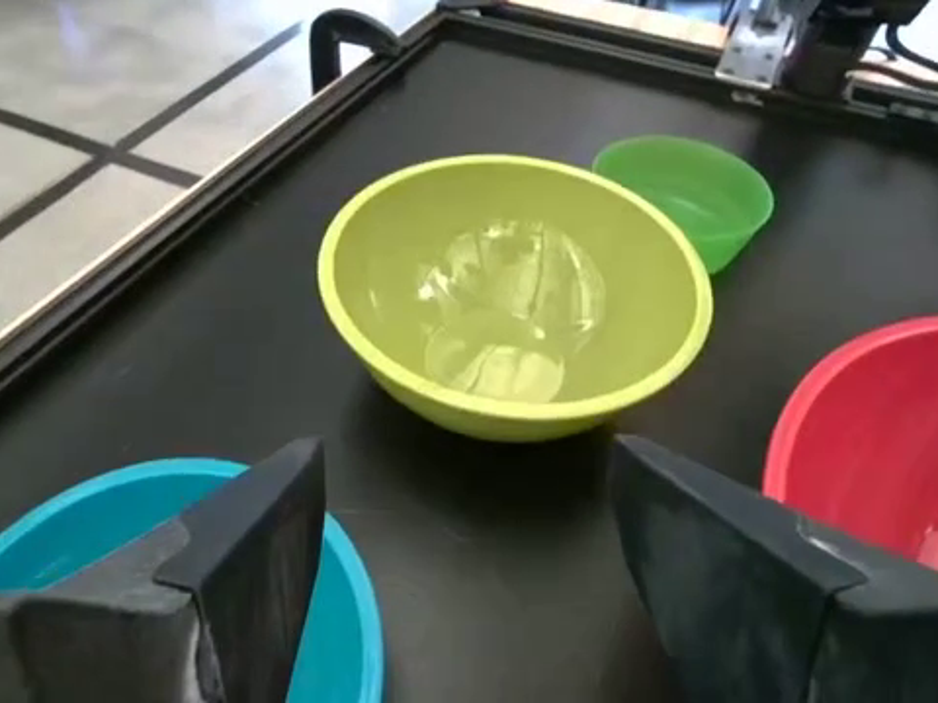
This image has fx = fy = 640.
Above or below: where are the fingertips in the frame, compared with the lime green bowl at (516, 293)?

Below.

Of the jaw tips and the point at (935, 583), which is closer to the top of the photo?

The jaw tips.

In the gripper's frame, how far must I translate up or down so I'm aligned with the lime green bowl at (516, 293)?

Down by 4.2 centimetres.

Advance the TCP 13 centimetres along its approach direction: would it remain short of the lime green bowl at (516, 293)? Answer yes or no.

Yes.

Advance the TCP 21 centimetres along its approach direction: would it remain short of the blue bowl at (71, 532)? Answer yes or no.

No.

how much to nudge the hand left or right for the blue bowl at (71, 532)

Left by 14.4 centimetres.

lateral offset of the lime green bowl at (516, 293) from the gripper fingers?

Right by 5.6 centimetres.

